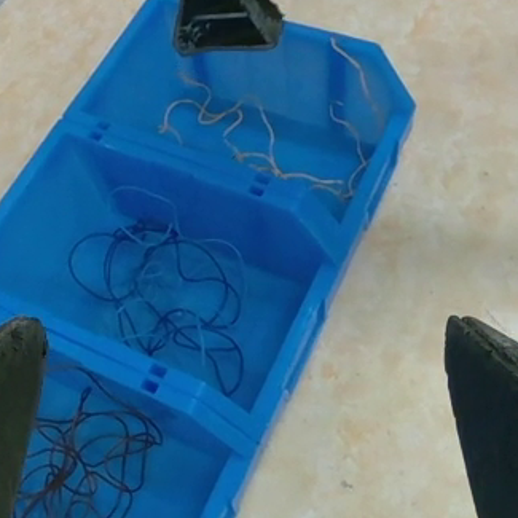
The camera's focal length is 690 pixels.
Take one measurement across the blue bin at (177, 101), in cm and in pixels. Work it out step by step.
Physical size: about 24.6 cm
Edge pixels: (126, 30), (390, 171)
Size in pixels = sqrt((390 - 126)^2 + (171 - 30)^2) = 299 px
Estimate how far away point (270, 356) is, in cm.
53.6
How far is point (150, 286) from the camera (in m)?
0.572
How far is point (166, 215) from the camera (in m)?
0.565
